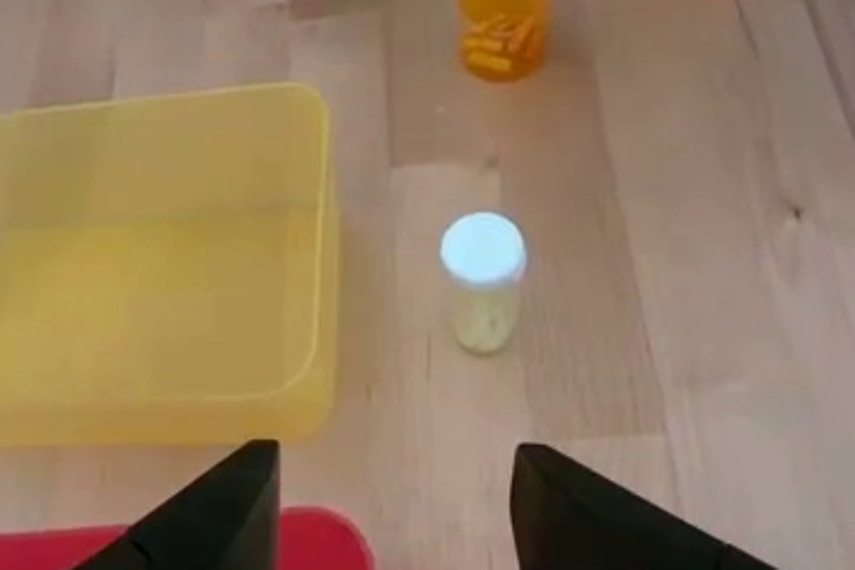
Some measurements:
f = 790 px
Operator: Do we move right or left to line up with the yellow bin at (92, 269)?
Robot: I'm going with left.
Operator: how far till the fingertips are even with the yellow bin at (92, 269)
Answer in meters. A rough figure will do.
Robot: Something like 0.25 m.
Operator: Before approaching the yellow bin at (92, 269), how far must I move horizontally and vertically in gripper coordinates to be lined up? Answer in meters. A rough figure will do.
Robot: Shift 0.12 m to the left and 0.03 m down.
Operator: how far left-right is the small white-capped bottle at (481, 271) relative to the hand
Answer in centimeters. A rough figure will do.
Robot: 4 cm to the right, more or less.
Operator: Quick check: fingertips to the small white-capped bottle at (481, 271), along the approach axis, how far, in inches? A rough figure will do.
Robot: 6 in more.
